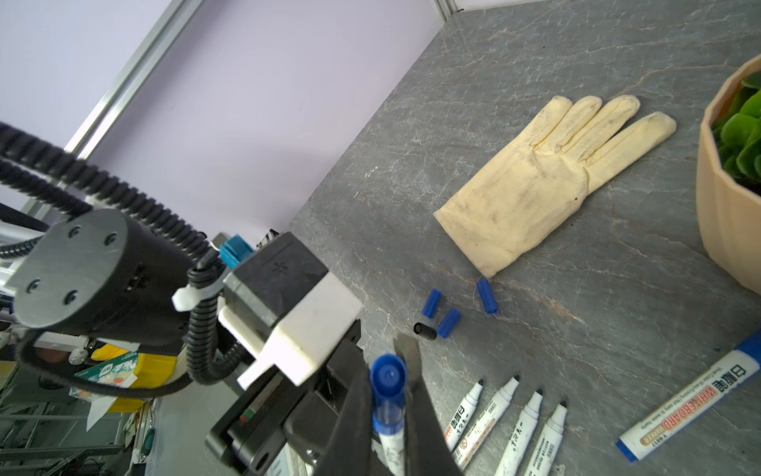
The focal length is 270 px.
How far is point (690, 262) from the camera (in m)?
0.223
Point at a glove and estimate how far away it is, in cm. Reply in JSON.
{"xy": [532, 185], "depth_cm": 32.5}
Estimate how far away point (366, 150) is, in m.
0.627
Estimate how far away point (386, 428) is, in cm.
7.3
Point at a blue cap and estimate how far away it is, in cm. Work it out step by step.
Pixel: (448, 324)
Endpoints: (440, 336), (457, 310)
Apparent size = sqrt((457 - 440)**2 + (336 - 310)**2) = 31 px
True size ~ 3.5 cm
Distance from the camera = focal length * true size / apparent size = 270 * 3.5 / 31 = 30.5 cm
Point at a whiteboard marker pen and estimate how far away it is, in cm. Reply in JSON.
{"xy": [471, 442], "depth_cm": 24.8}
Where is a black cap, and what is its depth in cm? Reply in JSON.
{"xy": [421, 329], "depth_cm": 30.9}
